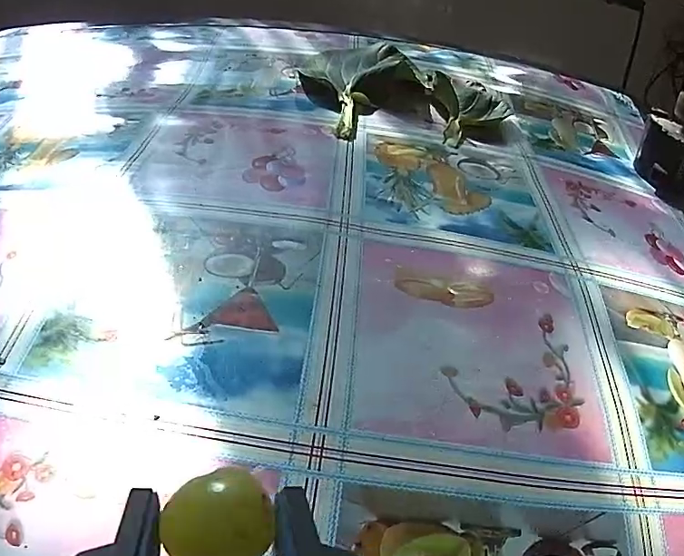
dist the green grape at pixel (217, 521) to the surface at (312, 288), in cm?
17.9 centimetres

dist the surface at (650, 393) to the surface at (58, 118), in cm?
46.9 centimetres

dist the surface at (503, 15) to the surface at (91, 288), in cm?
129.6 centimetres

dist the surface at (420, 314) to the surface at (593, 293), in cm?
12.0 centimetres

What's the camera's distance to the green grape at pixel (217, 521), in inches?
Looks like 4.1 inches.

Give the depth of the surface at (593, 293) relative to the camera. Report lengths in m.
That's 0.312 metres.

